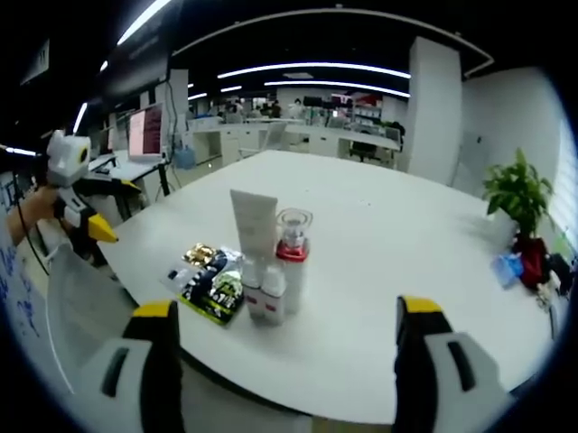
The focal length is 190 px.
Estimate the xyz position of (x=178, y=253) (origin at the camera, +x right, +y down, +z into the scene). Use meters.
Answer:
(-0.247, 0.087, 0.375)

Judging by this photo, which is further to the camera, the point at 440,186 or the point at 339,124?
the point at 339,124

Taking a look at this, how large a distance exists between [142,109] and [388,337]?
1096 mm

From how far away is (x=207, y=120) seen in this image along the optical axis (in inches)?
123.85

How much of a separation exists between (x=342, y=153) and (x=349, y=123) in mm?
1450

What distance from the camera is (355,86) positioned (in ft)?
13.36

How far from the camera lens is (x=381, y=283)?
1.027 ft

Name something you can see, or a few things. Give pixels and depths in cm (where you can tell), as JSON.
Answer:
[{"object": "red collar", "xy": [291, 257], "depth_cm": 21.1}, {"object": "potted plant", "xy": [519, 194]}, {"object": "white oval table", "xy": [388, 244], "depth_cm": 41.4}, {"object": "tall white tube", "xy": [254, 225], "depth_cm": 21.8}]

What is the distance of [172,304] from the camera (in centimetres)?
8.7

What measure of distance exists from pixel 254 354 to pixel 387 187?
0.78m

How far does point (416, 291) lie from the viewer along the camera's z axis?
28.4 centimetres

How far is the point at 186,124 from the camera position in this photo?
3167 millimetres

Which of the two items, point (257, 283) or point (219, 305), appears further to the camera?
point (219, 305)

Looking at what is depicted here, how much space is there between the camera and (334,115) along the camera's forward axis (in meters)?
4.13

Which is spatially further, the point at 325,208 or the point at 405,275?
the point at 325,208

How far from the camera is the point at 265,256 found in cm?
21.6

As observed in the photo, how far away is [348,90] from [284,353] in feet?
18.58

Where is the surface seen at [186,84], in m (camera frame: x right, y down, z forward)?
(-2.559, -3.349, 3.460)
